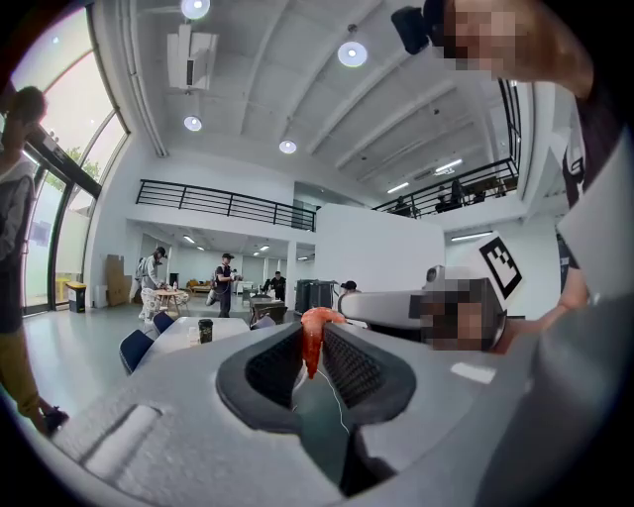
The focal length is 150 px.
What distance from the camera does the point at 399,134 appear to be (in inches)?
167.06

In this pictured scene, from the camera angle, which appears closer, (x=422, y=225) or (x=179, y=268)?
(x=422, y=225)

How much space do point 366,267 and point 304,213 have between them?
3.671 m

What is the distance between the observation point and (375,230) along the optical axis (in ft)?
10.332

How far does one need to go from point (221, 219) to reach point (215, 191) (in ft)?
3.131

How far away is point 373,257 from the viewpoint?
10.253 ft

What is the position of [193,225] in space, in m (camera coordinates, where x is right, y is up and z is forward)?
(-3.477, 0.745, 3.550)

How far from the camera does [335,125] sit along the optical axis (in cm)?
419.0

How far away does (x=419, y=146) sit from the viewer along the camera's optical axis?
13.964 feet

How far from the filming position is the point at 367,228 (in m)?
3.369

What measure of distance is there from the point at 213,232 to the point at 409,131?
7471mm

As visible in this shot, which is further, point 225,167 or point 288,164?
point 288,164

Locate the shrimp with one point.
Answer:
(314,340)

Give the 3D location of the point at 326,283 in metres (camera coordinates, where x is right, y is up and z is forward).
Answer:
(0.256, -0.786, 3.572)

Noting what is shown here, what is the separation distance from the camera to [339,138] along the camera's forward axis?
4.911 meters

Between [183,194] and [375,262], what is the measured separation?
5.614 meters

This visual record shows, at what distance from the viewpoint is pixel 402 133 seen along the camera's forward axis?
416.6cm

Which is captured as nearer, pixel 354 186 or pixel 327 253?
pixel 327 253
